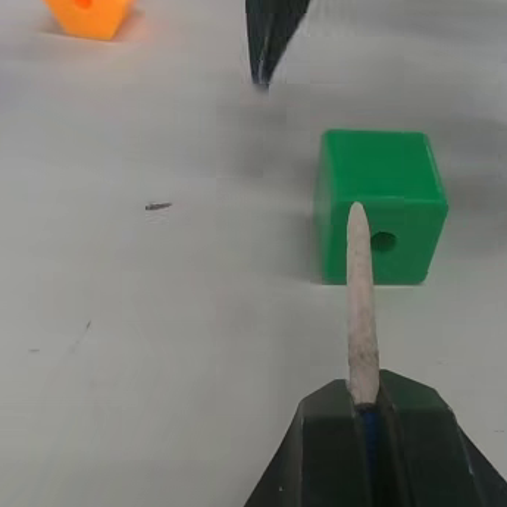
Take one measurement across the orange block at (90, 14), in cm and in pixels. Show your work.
Physical span ≈ 2.8 cm
Opposite edges: (53, 14), (127, 14)
Apparent span = 127 − 53 = 74 px
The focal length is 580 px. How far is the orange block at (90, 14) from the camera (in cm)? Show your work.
Distance from the camera = focal length × physical span / apparent span = 580 × 2.8 / 74 = 21.9 cm
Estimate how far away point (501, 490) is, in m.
0.069
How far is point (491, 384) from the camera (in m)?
0.138
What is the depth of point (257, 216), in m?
0.168
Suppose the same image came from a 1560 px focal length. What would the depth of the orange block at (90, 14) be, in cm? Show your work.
Distance from the camera = focal length × physical span / apparent span = 1560 × 2.8 / 74 = 59.0 cm
